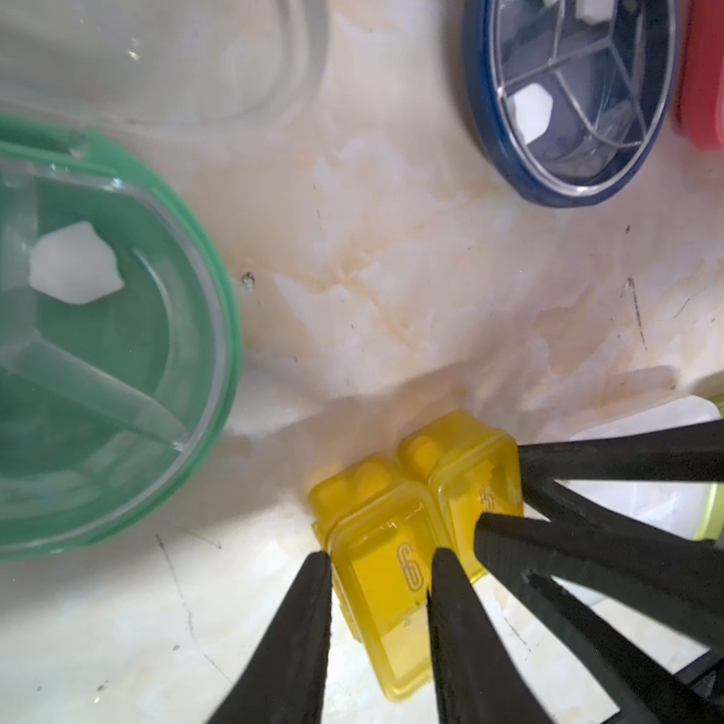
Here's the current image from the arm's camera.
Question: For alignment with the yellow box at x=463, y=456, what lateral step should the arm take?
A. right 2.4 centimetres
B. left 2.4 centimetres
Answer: A.

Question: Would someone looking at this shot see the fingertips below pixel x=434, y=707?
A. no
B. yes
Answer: A.

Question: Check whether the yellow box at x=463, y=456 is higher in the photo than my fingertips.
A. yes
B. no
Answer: A.

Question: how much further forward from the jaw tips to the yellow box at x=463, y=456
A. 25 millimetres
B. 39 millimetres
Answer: A.

